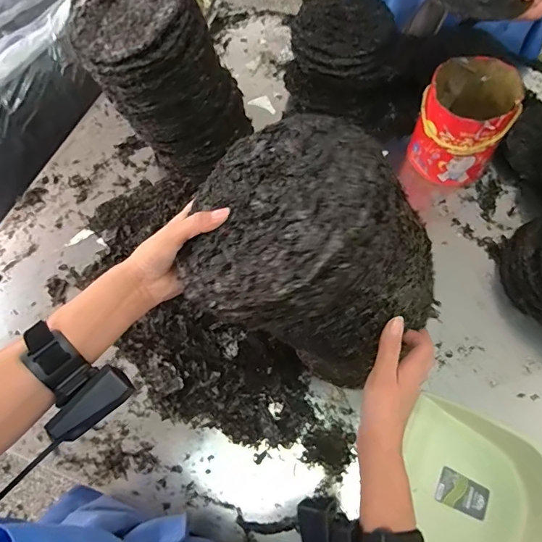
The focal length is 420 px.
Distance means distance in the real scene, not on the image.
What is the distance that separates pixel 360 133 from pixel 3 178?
111.8 cm

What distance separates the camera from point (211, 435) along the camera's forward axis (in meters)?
0.678

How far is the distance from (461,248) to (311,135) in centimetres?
53.5

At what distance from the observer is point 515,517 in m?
0.575

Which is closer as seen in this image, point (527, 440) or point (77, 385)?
point (77, 385)

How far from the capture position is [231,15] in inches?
46.74

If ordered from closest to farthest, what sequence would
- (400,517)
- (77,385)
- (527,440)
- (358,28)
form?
(400,517)
(77,385)
(527,440)
(358,28)

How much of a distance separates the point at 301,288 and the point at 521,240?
2.006 feet

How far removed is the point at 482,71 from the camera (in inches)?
30.77

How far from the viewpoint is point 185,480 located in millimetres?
649

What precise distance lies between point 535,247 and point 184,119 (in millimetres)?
660

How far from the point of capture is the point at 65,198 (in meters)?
0.925

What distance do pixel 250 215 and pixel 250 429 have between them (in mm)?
420

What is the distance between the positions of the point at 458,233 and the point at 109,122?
33.08 inches

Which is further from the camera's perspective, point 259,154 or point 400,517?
point 259,154

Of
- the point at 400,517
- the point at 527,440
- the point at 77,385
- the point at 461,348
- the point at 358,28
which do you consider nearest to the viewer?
the point at 400,517

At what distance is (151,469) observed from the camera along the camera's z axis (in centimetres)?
66.2

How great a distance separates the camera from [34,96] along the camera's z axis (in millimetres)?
1036

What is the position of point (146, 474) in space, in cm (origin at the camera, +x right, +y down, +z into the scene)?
(-18.9, 31.2, 65.9)

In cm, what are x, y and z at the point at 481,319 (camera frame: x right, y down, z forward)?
(37.5, 8.5, 73.0)

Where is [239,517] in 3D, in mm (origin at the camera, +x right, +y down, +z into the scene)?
(-45, 358, 622)

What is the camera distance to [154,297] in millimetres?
413
